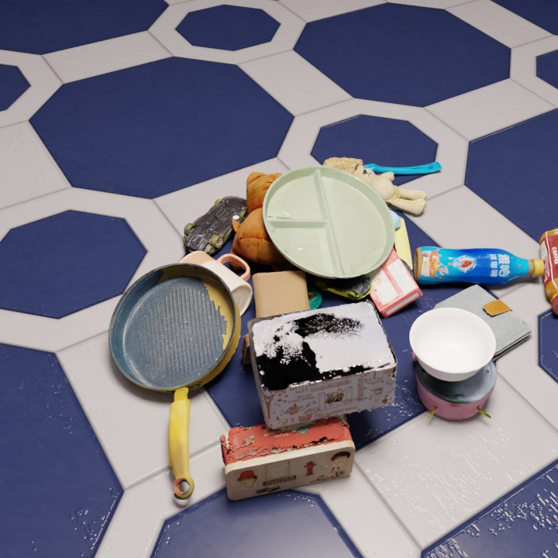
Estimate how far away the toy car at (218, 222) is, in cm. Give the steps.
Opposite edges: (186, 251), (245, 202)
True size ≈ 13.9 cm
Size in the image = √((245 - 186)² + (251 - 202)²) = 77 px
Focal length ≈ 710 px
Distance = focal length · true size / size in the image = 710 · 13.9 / 77 = 128.2 cm
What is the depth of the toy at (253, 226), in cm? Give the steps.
Opposite edges: (261, 172), (274, 270)
True size ≈ 17.4 cm
Size in the image = √((274 - 261)² + (270 - 172)²) = 99 px
Distance = focal length · true size / size in the image = 710 · 17.4 / 99 = 124.8 cm
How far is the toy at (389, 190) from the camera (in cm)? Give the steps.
Opposite edges: (356, 168), (425, 208)
True size ≈ 15.2 cm
Size in the image = √((425 - 356)² + (208 - 168)²) = 80 px
Distance = focal length · true size / size in the image = 710 · 15.2 / 80 = 134.9 cm
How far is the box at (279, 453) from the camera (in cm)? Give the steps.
Opposite edges: (225, 465), (355, 449)
True size ≈ 17.3 cm
Size in the image = √((355 - 225)² + (465 - 449)²) = 131 px
Distance = focal length · true size / size in the image = 710 · 17.3 / 131 = 93.8 cm
